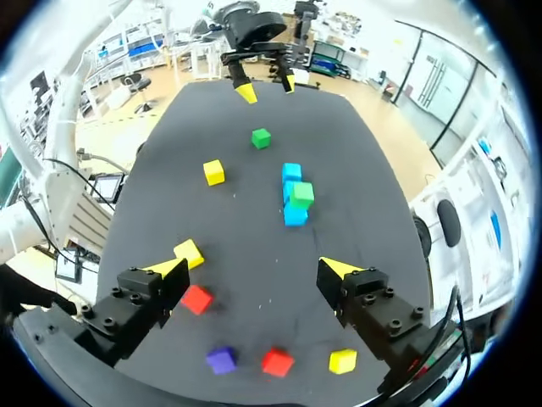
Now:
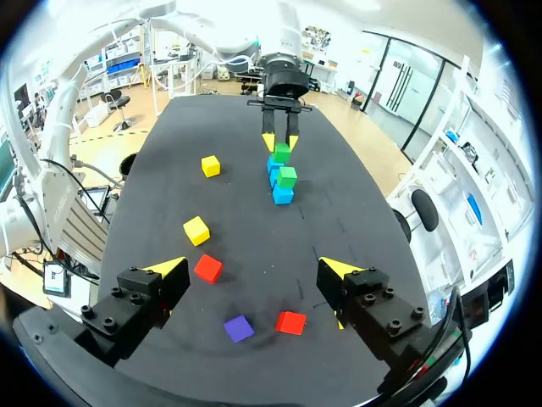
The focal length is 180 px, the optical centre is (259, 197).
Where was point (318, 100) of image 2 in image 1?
[347, 88]
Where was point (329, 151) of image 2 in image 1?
[356, 155]
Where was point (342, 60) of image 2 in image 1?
[373, 48]
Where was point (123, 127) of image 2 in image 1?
[144, 109]
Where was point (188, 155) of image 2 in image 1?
[192, 157]
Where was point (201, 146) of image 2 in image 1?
[208, 146]
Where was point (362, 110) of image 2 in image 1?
[393, 102]
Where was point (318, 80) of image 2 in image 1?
[348, 68]
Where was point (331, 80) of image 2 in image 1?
[362, 68]
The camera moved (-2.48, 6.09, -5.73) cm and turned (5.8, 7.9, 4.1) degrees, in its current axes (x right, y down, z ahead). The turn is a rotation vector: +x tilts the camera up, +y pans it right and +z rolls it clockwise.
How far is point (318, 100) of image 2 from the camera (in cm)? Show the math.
Same point in image 1: (347, 88)
Lens distortion: too large to triangulate
Depth ≈ 331.1 cm
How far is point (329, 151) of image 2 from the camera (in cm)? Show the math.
Same point in image 1: (356, 155)
Lens distortion: too large to triangulate
Depth ≈ 51.8 cm
